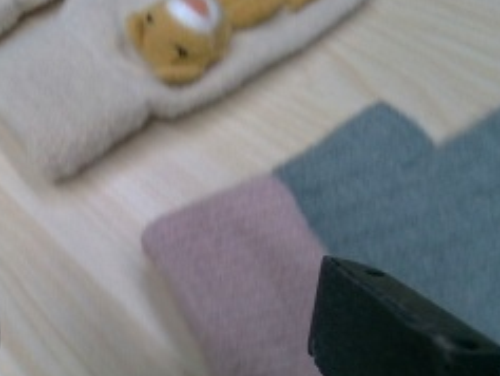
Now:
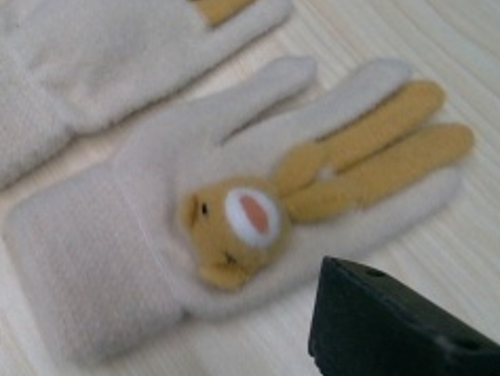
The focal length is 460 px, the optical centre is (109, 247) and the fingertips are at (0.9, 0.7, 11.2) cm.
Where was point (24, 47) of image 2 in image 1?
out of view
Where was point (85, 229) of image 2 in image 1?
[43, 62]
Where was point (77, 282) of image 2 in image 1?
[42, 99]
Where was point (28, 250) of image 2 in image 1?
out of view
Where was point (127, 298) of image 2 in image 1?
[92, 104]
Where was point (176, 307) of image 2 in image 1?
[140, 101]
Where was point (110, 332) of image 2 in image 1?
[83, 133]
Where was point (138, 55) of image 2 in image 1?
out of view
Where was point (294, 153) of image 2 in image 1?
out of view
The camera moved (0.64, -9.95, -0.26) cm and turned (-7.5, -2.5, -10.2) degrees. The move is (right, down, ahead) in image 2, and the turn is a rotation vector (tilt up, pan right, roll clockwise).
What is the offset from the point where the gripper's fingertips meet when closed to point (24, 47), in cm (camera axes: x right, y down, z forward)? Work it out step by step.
In image 1: out of view, so can't triangulate
Depth by eye ≈ 21.1 cm
Right of the camera = (x − centre x) × depth / focal length = (24 − 109) × 21.1 / 460 = -3.9 cm
Down from the camera = (y − centre y) × depth / focal length = (47 − 247) × 21.1 / 460 = -9.2 cm
Offset = (right, down, depth) − fingertips = (-3.9, -9.2, 21.1) − (0.9, 0.7, 11.2) = (-4.8, -9.9, 9.9) cm
Between the fingers? no
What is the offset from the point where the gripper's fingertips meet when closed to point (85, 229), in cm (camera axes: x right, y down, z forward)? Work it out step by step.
In image 1: (43, 62)
Lens distortion: small
Corrected for the turn = (43, 62) rotated by (7.5, 2.5, 10.2) degrees = (101, -19)
Parallax in y = -19 − 229 = -248 px
Pixels from centre = -19 − 247 = -266 px
Depth = (focal length × move down − pixels from centre × move ahead) / parallax = (460 × (-9.95) − (-266) × (-0.26)) / (-248) = (-4577 − 69.16) / (-248) = -4646.16 / (-248) = 18.7 cm
Right of the camera = (x − centre x) × depth / focal length = (85 − 109) × 18.7 / 460 = -1.0 cm
Down from the camera = (y − centre y) × depth / focal length = (229 − 247) × 18.7 / 460 = -0.7 cm
Offset = (right, down, depth) − fingertips = (-1.0, -0.7, 18.7) − (0.9, 0.7, 11.2) = (-1.9, -1.4, 7.5) cm
Between the fingers? no
